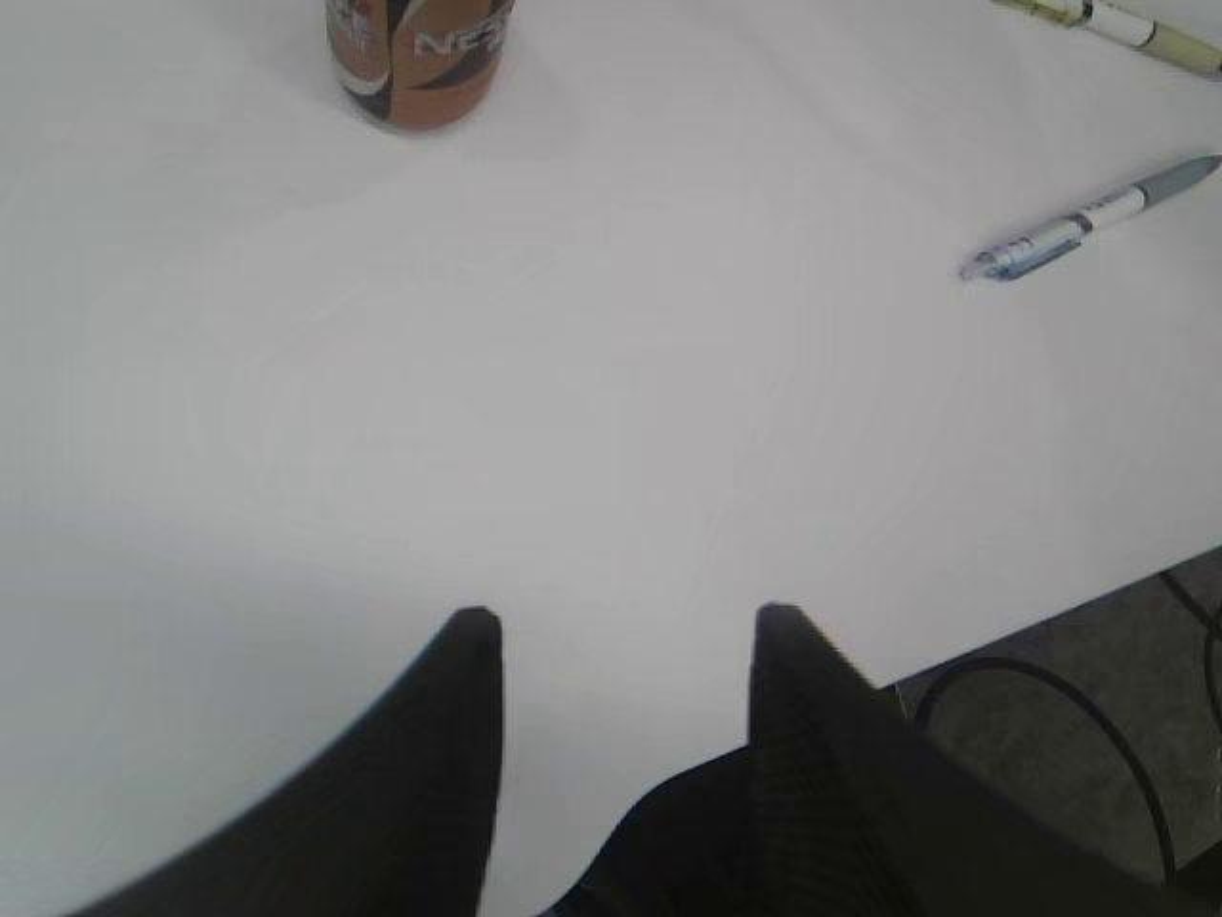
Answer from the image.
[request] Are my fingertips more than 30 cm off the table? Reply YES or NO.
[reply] NO
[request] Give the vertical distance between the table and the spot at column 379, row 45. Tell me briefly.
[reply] The spot at column 379, row 45 is 5.3 cm above the table.
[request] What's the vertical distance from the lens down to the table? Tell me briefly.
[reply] The camera is 32.4 cm above the table.
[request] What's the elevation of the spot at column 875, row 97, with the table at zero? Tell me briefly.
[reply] The spot at column 875, row 97 is 0.0 cm above the table.
